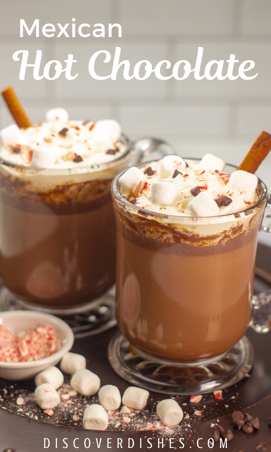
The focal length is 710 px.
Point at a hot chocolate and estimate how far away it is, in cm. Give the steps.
Pixel: (185, 256)
Edges: (179, 361), (190, 161)
Apparent span = √((190 - 179)² + (361 - 161)²) = 200 px
Physical span ≈ 10.1 cm
Distance = focal length · physical span / apparent span = 710 · 10.1 / 200 = 35.9 cm
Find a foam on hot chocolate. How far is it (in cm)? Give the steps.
Pixel: (189, 188)
Edges: (120, 186), (256, 192)
Apparent span = √((256 - 120)² + (192 - 186)²) = 136 px
Physical span ≈ 6.9 cm
Distance = focal length · physical span / apparent span = 710 · 6.9 / 136 = 36.0 cm
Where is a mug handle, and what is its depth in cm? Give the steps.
Pixel: (150, 150)
Edges: (131, 153), (172, 146)
Apparent span = √((172 - 131)² + (153 - 146)²) = 42 px
Physical span ≈ 2.7 cm
Distance = focal length · physical span / apparent span = 710 · 2.7 / 42 = 45.6 cm
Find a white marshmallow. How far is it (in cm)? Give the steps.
Pixel: (203, 205)
Edges: (188, 202), (218, 209)
Apparent span = √((218 - 188)² + (209 - 202)²) = 31 px
Physical span ≈ 1.5 cm
Distance = focal length · physical span / apparent span = 710 · 1.5 / 31 = 34.4 cm
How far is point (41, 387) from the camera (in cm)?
35.7
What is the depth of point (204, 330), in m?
0.362
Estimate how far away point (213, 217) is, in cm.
33.5
